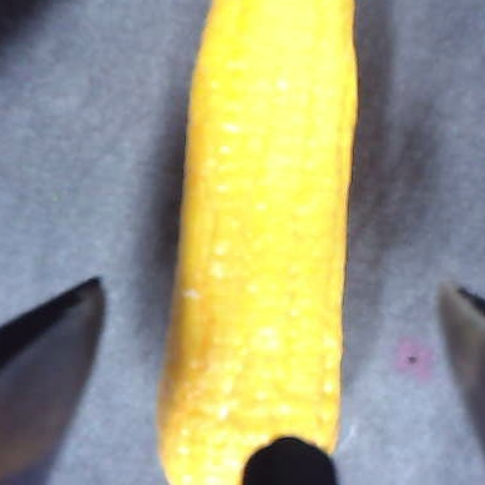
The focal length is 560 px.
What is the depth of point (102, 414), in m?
0.153
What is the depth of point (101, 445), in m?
0.153
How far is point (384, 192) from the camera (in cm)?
15.0
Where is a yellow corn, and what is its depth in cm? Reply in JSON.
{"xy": [253, 347], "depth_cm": 11.5}
